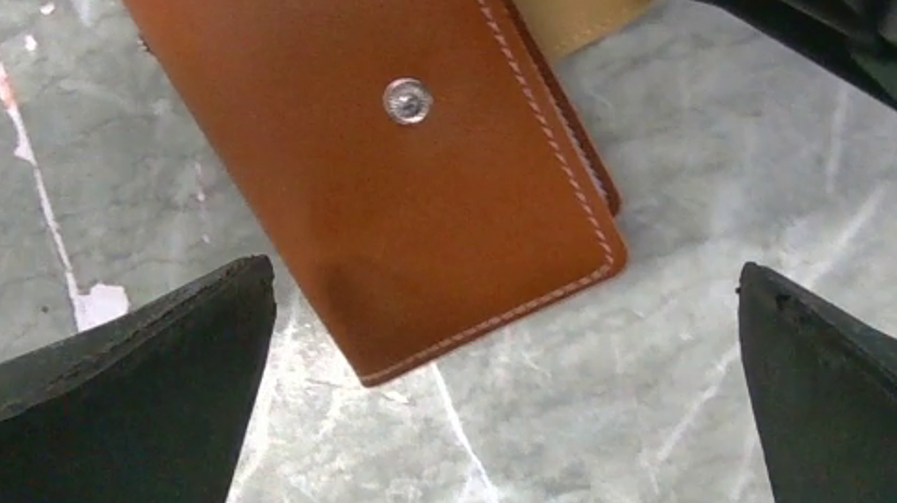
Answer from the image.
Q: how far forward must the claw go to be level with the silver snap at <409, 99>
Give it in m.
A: Approximately 0.032 metres
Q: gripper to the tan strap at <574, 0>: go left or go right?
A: Right
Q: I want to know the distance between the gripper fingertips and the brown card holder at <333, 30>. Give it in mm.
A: Approximately 58 millimetres
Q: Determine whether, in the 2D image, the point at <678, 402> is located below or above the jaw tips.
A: Below
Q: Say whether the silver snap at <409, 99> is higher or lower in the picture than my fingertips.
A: Higher
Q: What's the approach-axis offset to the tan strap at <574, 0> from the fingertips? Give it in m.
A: Approximately 0.072 metres
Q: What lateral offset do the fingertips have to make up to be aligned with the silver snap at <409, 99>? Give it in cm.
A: Left 1.9 centimetres
